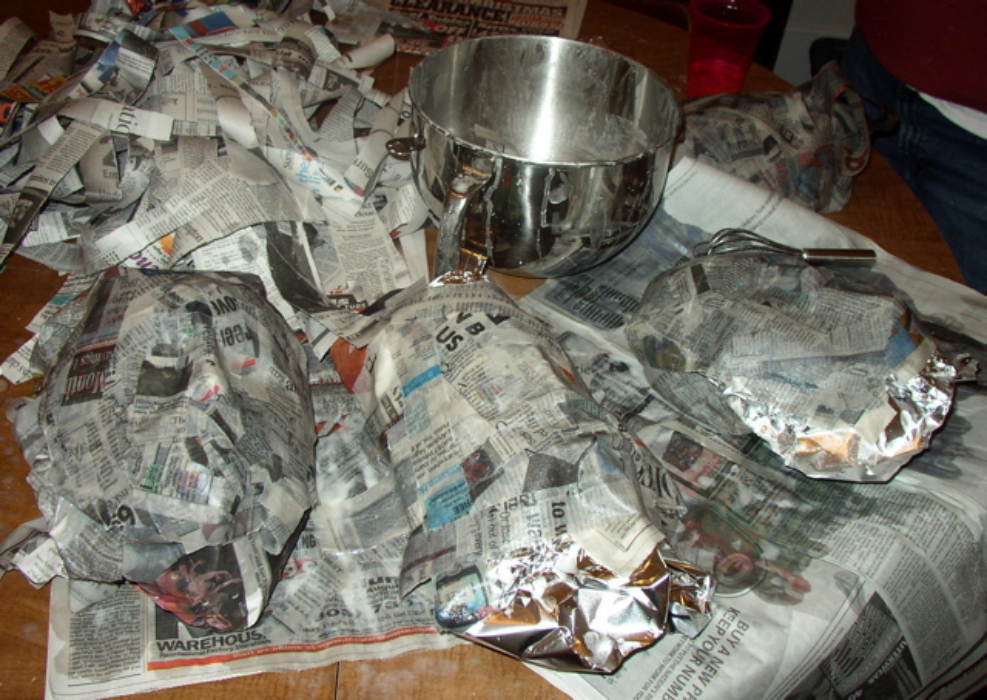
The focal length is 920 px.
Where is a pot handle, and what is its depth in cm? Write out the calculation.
Location: (455, 232)
Opposite edges: (457, 276), (466, 165)
Size in pixels = √((466 - 457)² + (276 - 165)²) = 111 px
True size ≈ 8.7 cm
Distance from the camera = focal length · true size / size in pixels = 920 · 8.7 / 111 = 72.1 cm
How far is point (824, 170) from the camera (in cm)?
92.9
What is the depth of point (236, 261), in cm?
78.3
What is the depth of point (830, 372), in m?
0.674
